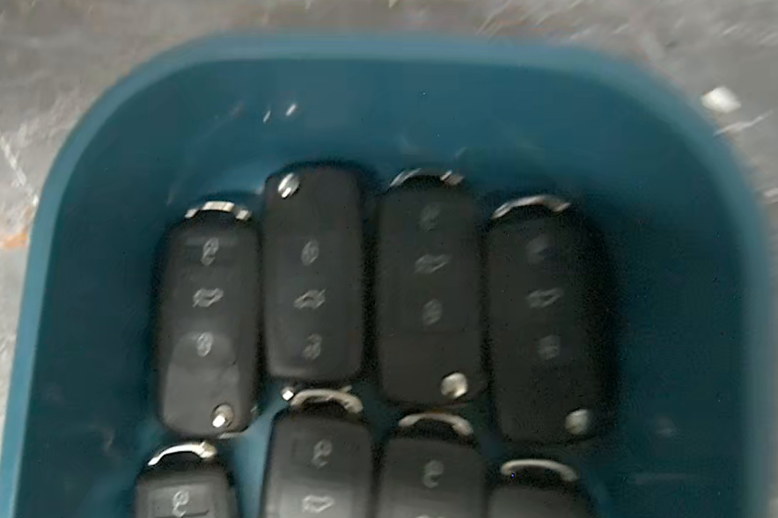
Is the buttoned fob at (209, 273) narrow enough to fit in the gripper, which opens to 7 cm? yes
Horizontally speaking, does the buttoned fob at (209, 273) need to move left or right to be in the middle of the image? right
